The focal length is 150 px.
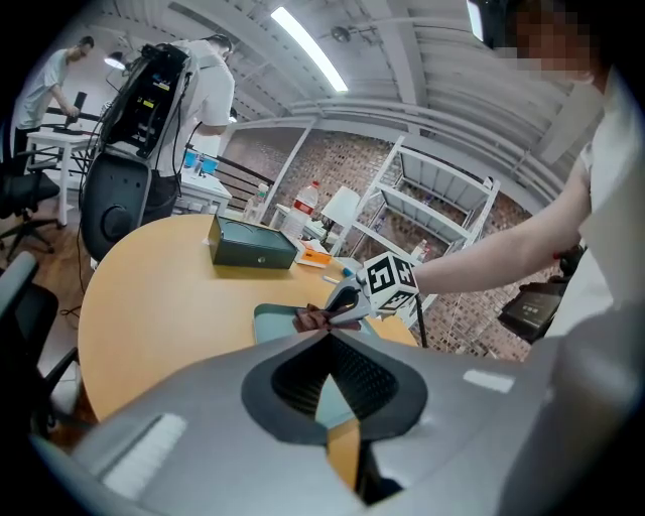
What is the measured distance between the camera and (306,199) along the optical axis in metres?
0.680

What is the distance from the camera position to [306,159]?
2.628m

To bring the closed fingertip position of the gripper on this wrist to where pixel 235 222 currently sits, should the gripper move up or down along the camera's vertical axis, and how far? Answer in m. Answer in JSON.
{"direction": "up", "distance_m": 0.158}

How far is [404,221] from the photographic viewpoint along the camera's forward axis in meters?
1.753

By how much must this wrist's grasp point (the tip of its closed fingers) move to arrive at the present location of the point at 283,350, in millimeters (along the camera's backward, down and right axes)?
(35, -1, -30)

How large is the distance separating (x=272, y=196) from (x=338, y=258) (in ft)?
7.276

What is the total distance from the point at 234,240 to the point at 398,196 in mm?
1361

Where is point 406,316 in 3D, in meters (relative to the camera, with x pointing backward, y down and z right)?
(-1.222, 0.555, 0.747)

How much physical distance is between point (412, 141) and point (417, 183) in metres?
0.763

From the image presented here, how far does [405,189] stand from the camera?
1741mm

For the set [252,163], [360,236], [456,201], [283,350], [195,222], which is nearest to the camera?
[283,350]

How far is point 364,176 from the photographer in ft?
6.822

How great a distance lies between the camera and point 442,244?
4.981 feet

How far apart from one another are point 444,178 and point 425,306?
122.3cm

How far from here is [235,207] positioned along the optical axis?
280.3 cm

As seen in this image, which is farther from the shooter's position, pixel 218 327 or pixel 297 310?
pixel 297 310

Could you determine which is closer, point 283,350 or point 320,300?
point 283,350

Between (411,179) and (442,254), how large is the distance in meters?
0.999

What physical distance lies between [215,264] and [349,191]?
2.138 feet

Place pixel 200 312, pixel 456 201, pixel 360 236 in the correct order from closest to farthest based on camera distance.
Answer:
pixel 200 312 → pixel 456 201 → pixel 360 236

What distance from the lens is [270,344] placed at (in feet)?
0.264

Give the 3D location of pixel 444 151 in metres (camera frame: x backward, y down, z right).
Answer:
(-1.485, -1.406, 1.633)

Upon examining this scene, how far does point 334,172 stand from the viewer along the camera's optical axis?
7.664 feet

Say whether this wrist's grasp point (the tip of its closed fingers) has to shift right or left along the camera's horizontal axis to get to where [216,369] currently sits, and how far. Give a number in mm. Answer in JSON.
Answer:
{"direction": "left", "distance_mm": 57}

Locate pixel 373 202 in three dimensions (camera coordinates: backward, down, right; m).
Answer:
(-1.956, -0.732, 0.675)

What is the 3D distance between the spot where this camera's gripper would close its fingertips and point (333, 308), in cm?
24.3

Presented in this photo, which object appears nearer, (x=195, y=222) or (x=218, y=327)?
(x=218, y=327)
